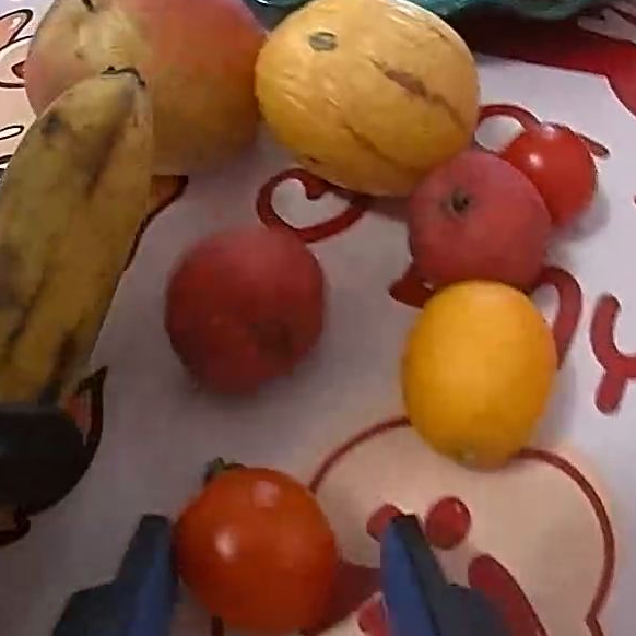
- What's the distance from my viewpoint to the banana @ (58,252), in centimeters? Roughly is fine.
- Depth: 12 centimeters.
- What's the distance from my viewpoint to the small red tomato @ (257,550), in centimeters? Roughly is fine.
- Depth: 11 centimeters.
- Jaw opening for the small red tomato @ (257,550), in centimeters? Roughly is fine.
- I'd estimate 3 centimeters.
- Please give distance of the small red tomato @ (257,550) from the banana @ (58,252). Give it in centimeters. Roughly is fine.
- My estimate is 7 centimeters.
